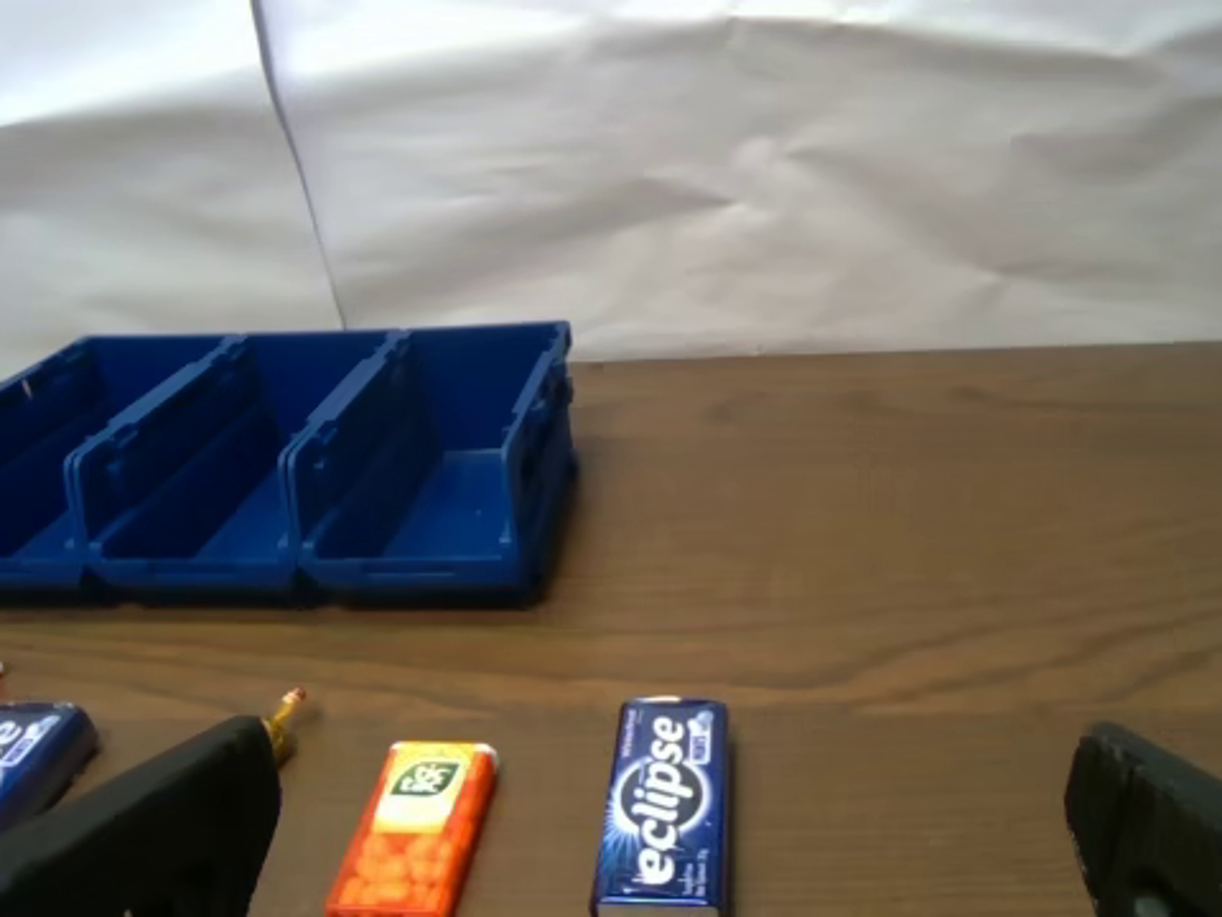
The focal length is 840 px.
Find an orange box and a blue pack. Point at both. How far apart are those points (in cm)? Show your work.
Orange box: at (406, 867), depth ≈ 25.5 cm
Blue pack: at (665, 844), depth ≈ 24.8 cm
Difference in the image plane ≈ 8.1 cm
Depth difference = 25.5 − 24.8 = 0.7 cm
Total distance = √(difference in the image plane² + depth difference²) = √(8.1² + 0.7²) = 8.1 cm
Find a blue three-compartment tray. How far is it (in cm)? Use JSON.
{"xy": [342, 459], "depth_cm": 38.7}
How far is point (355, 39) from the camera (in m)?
0.51
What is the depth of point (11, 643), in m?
0.38
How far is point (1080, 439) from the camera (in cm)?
48.7
